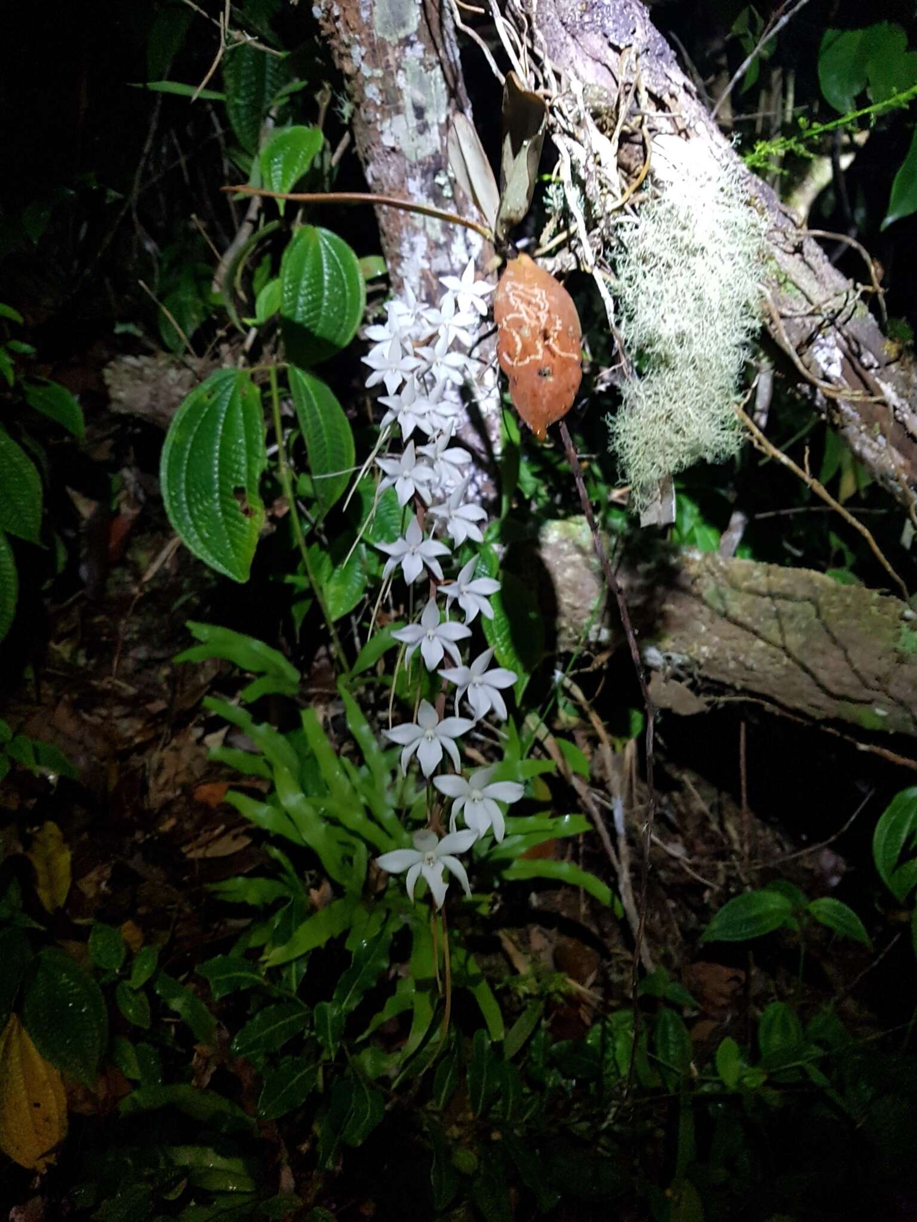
the spot at pixel column 520, row 614 compared to the orchid inflorescence at column 422, row 549, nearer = The orchid inflorescence at column 422, row 549.
the spot at pixel column 72, row 159 compared to the pale beard lichen at column 685, row 315, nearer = The pale beard lichen at column 685, row 315.
the spot at pixel column 399, row 785 compared to the white star-shaped flower at column 430, row 861, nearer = The white star-shaped flower at column 430, row 861.
the green leaf with parallel veins at column 218, row 472 compared to the spot at pixel column 104, row 810, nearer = The green leaf with parallel veins at column 218, row 472.
Euclidean the orchid inflorescence at column 422, row 549–the pale beard lichen at column 685, row 315 = 212 millimetres.
the spot at pixel column 104, row 810 ↔ the green leaf with parallel veins at column 218, row 472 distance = 276 millimetres.
